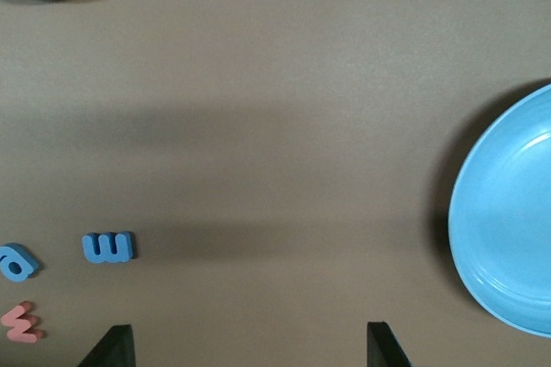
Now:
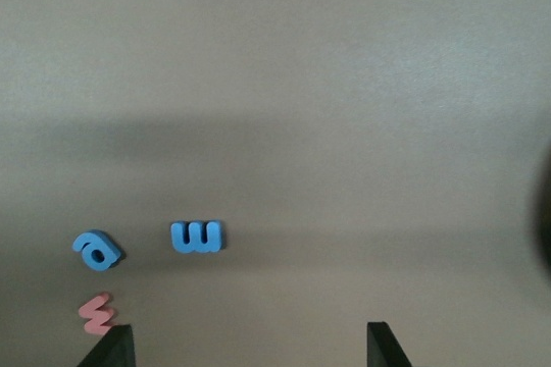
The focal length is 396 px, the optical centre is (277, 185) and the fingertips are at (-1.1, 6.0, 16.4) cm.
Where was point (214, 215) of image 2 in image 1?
[123, 227]
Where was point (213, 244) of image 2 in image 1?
[123, 254]
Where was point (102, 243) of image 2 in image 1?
[18, 255]
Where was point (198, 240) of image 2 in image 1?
[108, 251]
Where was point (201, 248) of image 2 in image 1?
[112, 258]
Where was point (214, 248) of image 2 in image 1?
[124, 258]
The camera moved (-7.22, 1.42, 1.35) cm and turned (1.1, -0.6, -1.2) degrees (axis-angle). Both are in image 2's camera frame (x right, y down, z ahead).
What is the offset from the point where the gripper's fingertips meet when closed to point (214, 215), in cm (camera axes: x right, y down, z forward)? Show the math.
Same point in image 1: (123, 227)
Lens distortion: small
Corrected for the turn = (123, 227) rotated by (-1.1, 0.6, 1.2) degrees = (127, 231)
Disparity in x = 127 - 214 = -87 px
Pixels from centre = 127 - 277 = -150 px
Depth = (focal length · move right - pixels from centre · move ahead) / disparity = (396 · (-7.22) - (-150) · 1.35) / (-87) = (-2859.12 - (-202.5)) / (-87) = -2656.62 / (-87) = 30.5 cm
Right of the camera = (x - centre x) · depth / focal length = (214 - 277) · 30.5 / 396 = -4.9 cm
Down from the camera = (y - centre y) · depth / focal length = (215 - 185) · 30.5 / 396 = 2.3 cm
Offset = (right, down, depth) - fingertips = (-4.9, 2.3, 30.5) - (-1.1, 6.0, 16.4) = (-3.8, -3.7, 14.1) cm
Is that point where the fingertips would close? no
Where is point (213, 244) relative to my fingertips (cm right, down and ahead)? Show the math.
Same point in image 1: (123, 254)
Lens distortion: small
Corrected for the turn = (123, 254) rotated by (-1.1, 0.6, 1.2) degrees = (126, 258)
Disparity in x = 126 - 213 = -87 px
Pixels from centre = 126 - 277 = -151 px
Depth = (focal length · move right - pixels from centre · move ahead) / disparity = (396 · (-7.22) - (-151) · 1.35) / (-87) = (-2859.12 - (-203.85)) / (-87) = -2655.27 / (-87) = 30.5 cm
Right of the camera = (x - centre x) · depth / focal length = (213 - 277) · 30.5 / 396 = -4.9 cm
Down from the camera = (y - centre y) · depth / focal length = (244 - 185) · 30.5 / 396 = 4.5 cm
Offset = (right, down, depth) - fingertips = (-4.9, 4.5, 30.5) - (-1.1, 6.0, 16.4) = (-3.8, -1.5, 14.1) cm
Is that point where the fingertips would close? no
